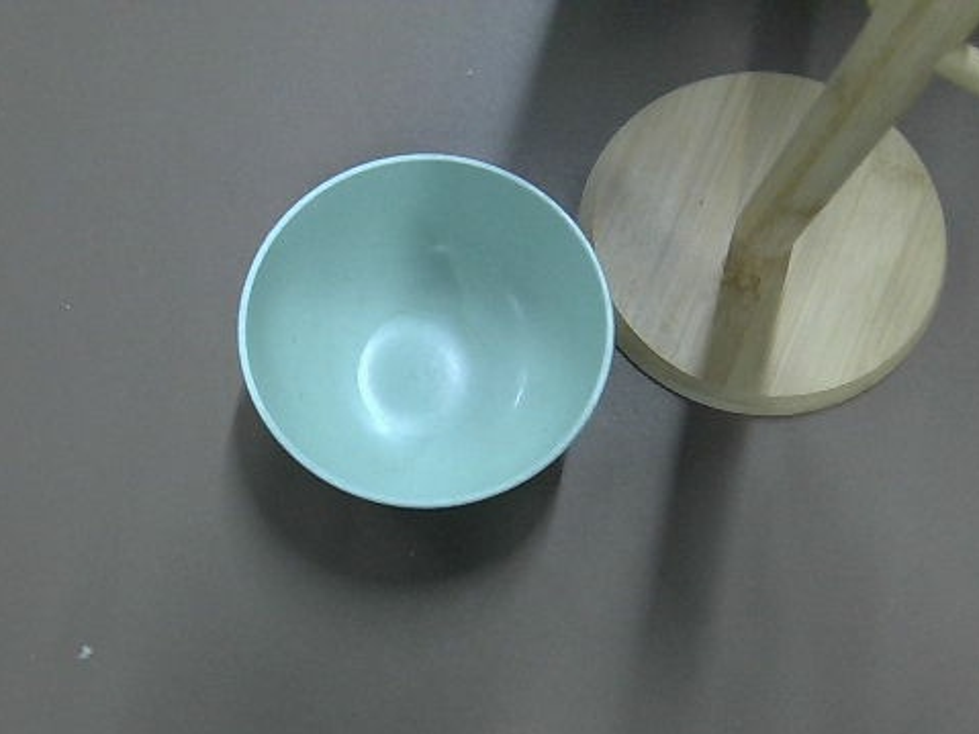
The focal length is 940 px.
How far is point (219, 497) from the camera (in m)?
0.384
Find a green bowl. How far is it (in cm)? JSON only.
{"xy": [428, 332], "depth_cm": 38.5}
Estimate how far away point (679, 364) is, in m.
0.376
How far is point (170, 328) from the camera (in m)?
0.399
